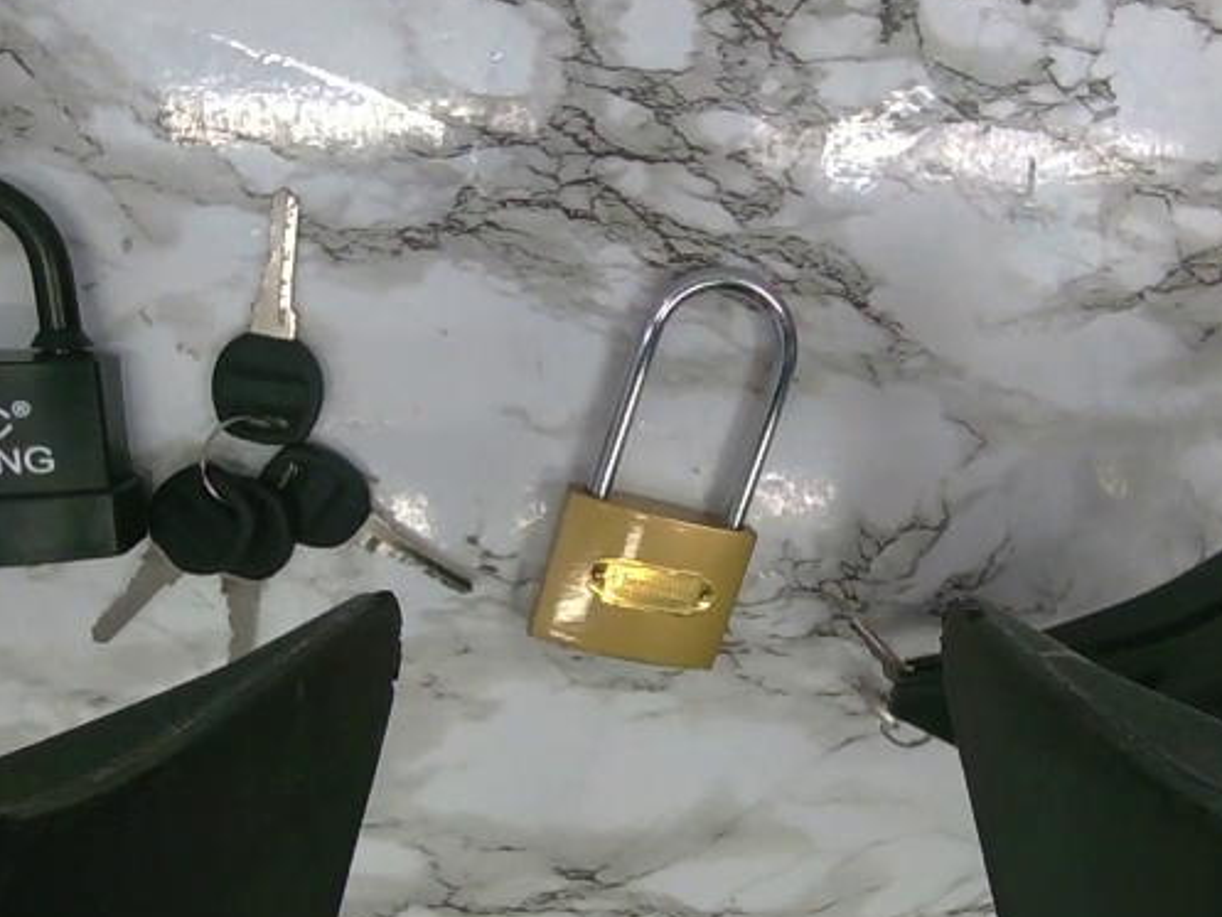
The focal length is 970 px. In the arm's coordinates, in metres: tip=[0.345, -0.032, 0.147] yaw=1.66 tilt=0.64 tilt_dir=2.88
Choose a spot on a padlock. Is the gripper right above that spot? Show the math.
Padlock: at (645, 576)
Going straight down, the gripper lands at: (573, 433)
Offset right in the picture ≈ 0.017 m
Offset up in the picture ≈ -0.039 m
Picture right, in the arm's axes = (cos(yaw), sin(yaw)) = (cos(1.66), sin(1.66)) = (-0.089, 0.996)
Picture up, in the arm's axes = (-sin(yaw), cos(yaw)) = (-0.996, -0.089)
Move = offset right * picture right + offset up * picture up = 0.017 * (-0.089, 0.996) + (-0.039) * (-0.996, -0.089) = (0.037, 0.020) m
Target = tip + move = (0.345, -0.032) + (0.037, 0.020) = (0.382, -0.012) m
Distance to move = sqrt(0.037^2 + 0.020^2) = 0.042 m
Lined up (within 0.02 m)? 0.042 >= 0.02, so no
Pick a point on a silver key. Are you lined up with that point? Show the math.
Silver key: at (274, 318)
Going straight down, the gripper lands at: (573, 433)
Offset right in the picture ≈ -0.075 m
Offset up in the picture ≈ 0.036 m
Picture right, in the arm's axes = (cos(yaw), sin(yaw)) = (cos(1.66), sin(1.66)) = (-0.089, 0.996)
Picture up, in the arm's axes = (-sin(yaw), cos(yaw)) = (-0.996, -0.089)
Move = offset right * picture right + offset up * picture up = -0.075 * (-0.089, 0.996) + 0.036 * (-0.996, -0.089) = (-0.029, -0.078) m
Target = tip + move = (0.345, -0.032) + (-0.029, -0.078) = (0.316, -0.110) m
Distance to move = sqrt((-0.029)^2 + (-0.078)^2) = 0.083 m
Lined up (within 0.02 m)? 0.083 >= 0.02, so no
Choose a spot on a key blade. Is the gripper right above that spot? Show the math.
Key blade: at (153, 576)
Going straight down, the gripper lands at: (573, 433)
Offset right in the picture ≈ -0.114 m
Offset up in the picture ≈ -0.032 m
Picture right, in the arm's axes = (cos(yaw), sin(yaw)) = (cos(1.66), sin(1.66)) = (-0.089, 0.996)
Picture up, in the arm's axes = (-sin(yaw), cos(yaw)) = (-0.996, -0.089)
Move = offset right * picture right + offset up * picture up = -0.114 * (-0.089, 0.996) + (-0.032) * (-0.996, -0.089) = (0.042, -0.111) m
Target = tip + move = (0.345, -0.032) + (0.042, -0.111) = (0.387, -0.143) m
Distance to move = sqrt(0.042^2 + (-0.111)^2) = 0.119 m
Lined up (within 0.02 m)? 0.119 >= 0.02, so no
